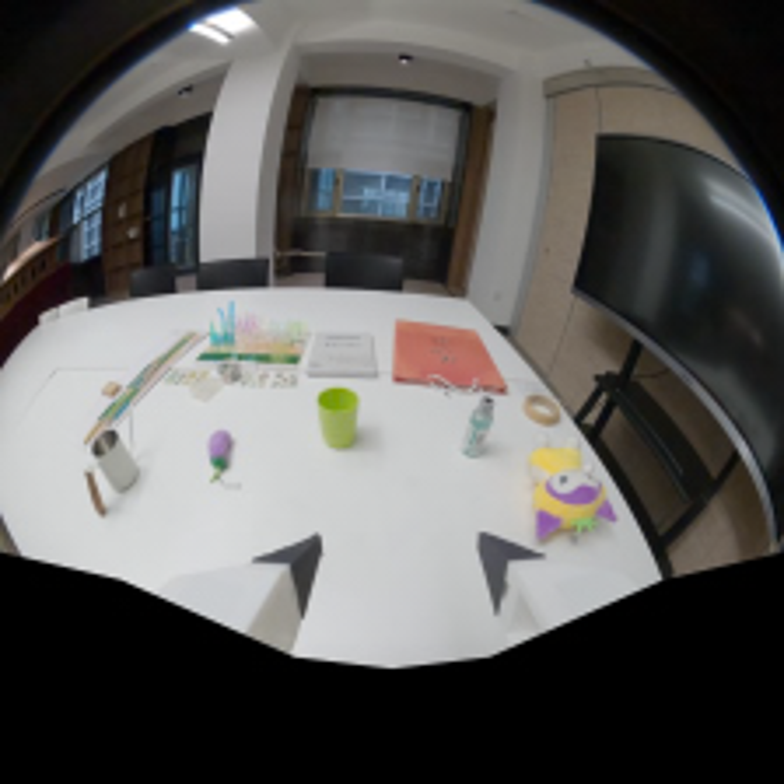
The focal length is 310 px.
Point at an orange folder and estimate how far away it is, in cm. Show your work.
Location: (446, 355)
Opposite edges: (393, 350), (490, 361)
Apparent span = √((490 - 393)² + (361 - 350)²) = 98 px
Actual span ≈ 28.4 cm
Distance from the camera = focal length · actual span / apparent span = 310 · 28.4 / 98 = 89.8 cm
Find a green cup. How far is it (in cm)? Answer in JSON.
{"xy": [337, 418], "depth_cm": 48.6}
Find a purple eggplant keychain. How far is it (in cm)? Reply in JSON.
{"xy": [222, 453], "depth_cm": 45.3}
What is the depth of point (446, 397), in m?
0.710
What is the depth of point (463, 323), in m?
1.135
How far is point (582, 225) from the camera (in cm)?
171.3
